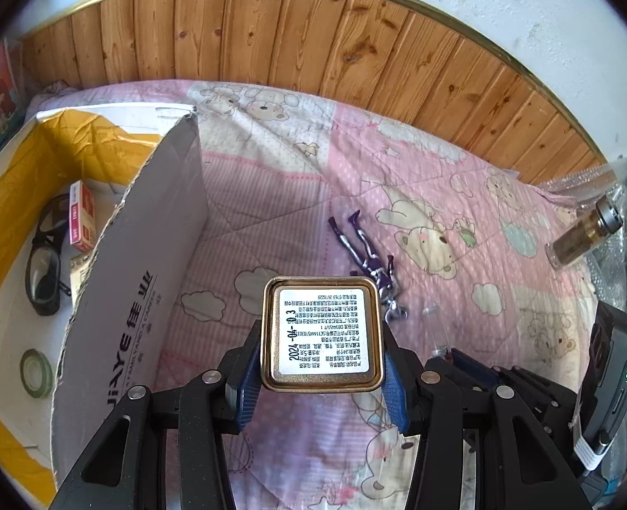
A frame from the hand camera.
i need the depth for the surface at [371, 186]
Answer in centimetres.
30.3 cm
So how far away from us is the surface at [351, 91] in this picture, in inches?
15.1 in
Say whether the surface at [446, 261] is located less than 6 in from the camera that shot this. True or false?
false
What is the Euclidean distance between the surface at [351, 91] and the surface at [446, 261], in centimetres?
31.9 cm
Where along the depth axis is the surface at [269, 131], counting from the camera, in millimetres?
315 mm
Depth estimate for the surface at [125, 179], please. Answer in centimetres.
20.8 cm
